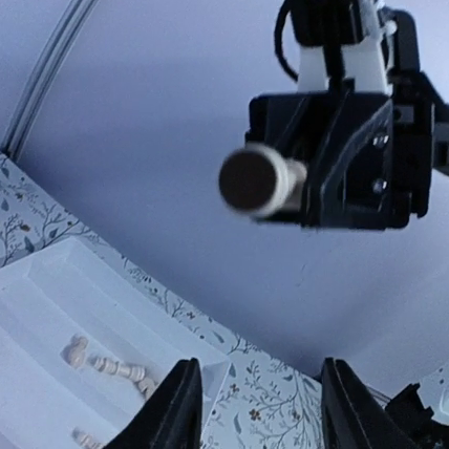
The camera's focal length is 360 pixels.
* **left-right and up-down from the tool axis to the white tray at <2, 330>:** left by 25.6cm, then down by 15.2cm
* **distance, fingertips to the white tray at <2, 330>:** 32.3cm
